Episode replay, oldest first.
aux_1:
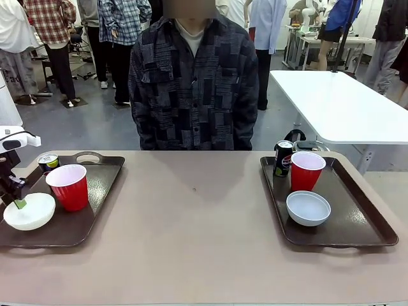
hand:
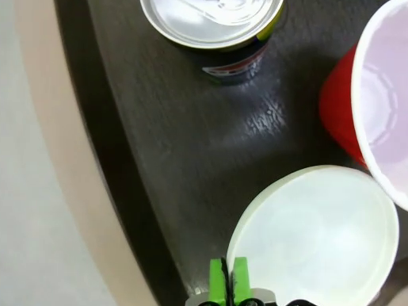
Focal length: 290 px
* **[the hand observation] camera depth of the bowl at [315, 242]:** 0.161 metres
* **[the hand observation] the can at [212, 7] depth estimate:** 0.088 metres
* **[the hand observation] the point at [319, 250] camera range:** 0.161 metres
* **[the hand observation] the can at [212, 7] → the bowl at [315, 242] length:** 0.142 metres
